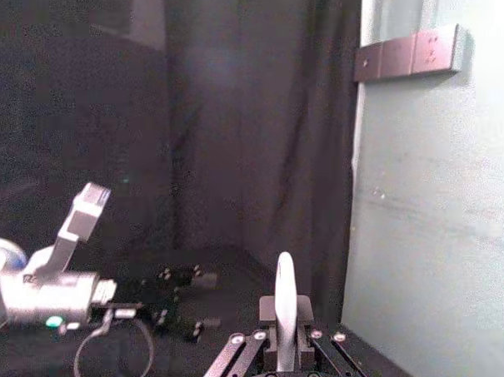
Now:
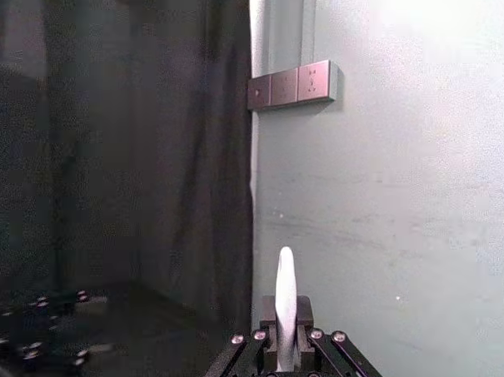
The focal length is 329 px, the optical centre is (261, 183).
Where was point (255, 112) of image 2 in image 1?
[362, 84]
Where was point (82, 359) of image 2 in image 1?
[197, 331]
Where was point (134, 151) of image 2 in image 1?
[240, 126]
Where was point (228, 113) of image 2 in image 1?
[333, 86]
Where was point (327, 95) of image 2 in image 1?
[450, 66]
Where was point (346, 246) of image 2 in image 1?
[456, 238]
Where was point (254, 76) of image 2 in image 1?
[363, 44]
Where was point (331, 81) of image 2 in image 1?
[457, 50]
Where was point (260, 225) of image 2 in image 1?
[359, 203]
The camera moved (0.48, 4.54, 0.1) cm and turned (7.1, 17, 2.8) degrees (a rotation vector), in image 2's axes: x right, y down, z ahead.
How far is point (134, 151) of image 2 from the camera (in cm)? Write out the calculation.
In image 1: (240, 126)
Lens distortion: small
Corrected for the turn = (240, 126) rotated by (-7.1, -17, -2.8) degrees = (136, 169)
Disparity in y = 169 - 151 = 18 px
Pixels from centre = 169 - 183 = -14 px
Depth = (focal length · move down - pixels from centre · move ahead) / disparity = (329 · 4.54 - (-14) · 0.1) / 18 = (1493.66 - (-1.4)) / 18 = 1495.06 / 18 = 83.1 cm
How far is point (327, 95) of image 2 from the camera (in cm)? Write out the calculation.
In image 1: (450, 66)
Lens distortion: small
Corrected for the turn = (450, 66) rotated by (-7.1, -17, -2.8) degrees = (328, 115)
Disparity in y = 115 - 95 = 20 px
Pixels from centre = 115 - 183 = -68 px
Depth = (focal length · move down - pixels from centre · move ahead) / disparity = (329 · 4.54 - (-68) · 0.1) / 20 = (1493.66 - (-6.8)) / 20 = 1500.46 / 20 = 75.0 cm
